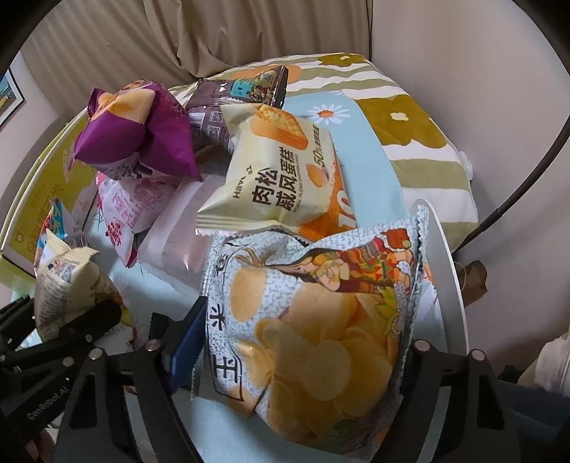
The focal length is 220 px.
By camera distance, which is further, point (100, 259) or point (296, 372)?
point (100, 259)

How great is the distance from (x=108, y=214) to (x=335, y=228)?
20.0cm

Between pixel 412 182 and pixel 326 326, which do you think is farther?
pixel 412 182

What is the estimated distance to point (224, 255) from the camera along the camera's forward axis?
0.09 m

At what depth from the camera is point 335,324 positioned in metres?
0.06

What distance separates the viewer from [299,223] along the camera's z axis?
0.381 ft

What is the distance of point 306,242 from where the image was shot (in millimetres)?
114

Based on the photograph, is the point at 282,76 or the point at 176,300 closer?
the point at 176,300

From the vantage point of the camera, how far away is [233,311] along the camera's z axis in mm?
75

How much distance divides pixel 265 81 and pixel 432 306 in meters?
0.22

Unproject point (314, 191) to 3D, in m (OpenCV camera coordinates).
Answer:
(0.016, -0.028, 0.118)

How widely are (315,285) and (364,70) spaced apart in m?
0.92

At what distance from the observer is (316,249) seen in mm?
85

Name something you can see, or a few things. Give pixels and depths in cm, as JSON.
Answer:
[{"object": "dark brown bag", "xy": [239, 96], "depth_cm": 15.7}, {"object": "grey chip bag", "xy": [314, 328], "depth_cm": 6.3}, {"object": "floral bed", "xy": [403, 118], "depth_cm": 45.2}, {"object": "light blue daisy cloth", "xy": [371, 157], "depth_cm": 17.7}, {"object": "cream cake bag", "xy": [278, 175], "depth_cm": 10.6}]

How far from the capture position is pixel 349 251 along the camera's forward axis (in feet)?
0.26

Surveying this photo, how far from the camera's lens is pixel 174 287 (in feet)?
0.50

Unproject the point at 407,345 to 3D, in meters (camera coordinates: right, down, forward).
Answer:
(0.045, 0.038, 0.065)

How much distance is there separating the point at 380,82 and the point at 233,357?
32.77 inches
